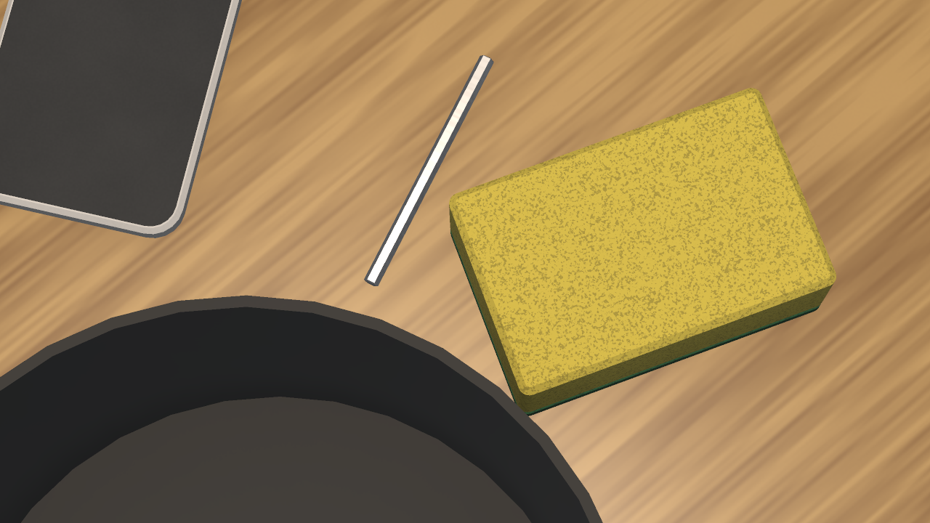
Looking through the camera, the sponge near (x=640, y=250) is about 0.72 metres away.
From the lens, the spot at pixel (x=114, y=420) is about 0.72 metres away.
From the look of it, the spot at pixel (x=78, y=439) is 0.71 metres from the camera.
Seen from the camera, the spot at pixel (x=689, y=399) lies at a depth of 0.74 metres.
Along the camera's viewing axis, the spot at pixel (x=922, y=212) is 0.76 metres out.
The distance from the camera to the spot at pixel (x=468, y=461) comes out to 0.74 metres.
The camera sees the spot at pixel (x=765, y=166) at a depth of 0.72 metres.
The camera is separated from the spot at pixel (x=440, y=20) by 0.77 metres.
